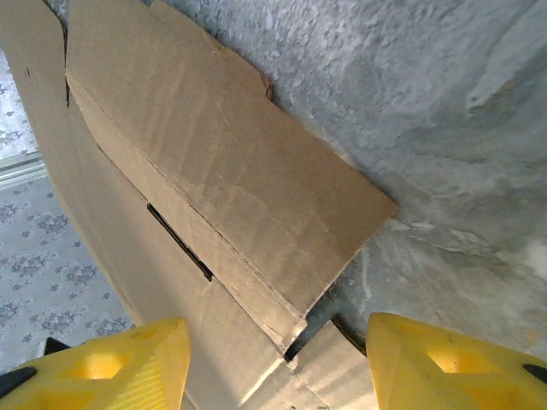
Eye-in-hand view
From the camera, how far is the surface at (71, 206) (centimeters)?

Close to 41.7 cm.

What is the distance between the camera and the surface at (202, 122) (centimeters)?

11.1 cm from the camera.

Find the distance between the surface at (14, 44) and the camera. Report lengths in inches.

Depth: 12.0 in.

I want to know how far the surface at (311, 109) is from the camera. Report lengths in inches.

Its depth is about 3.6 in.

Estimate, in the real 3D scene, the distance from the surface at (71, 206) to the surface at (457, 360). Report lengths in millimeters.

I get 456 mm.

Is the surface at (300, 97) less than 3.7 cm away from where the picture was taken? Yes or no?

No

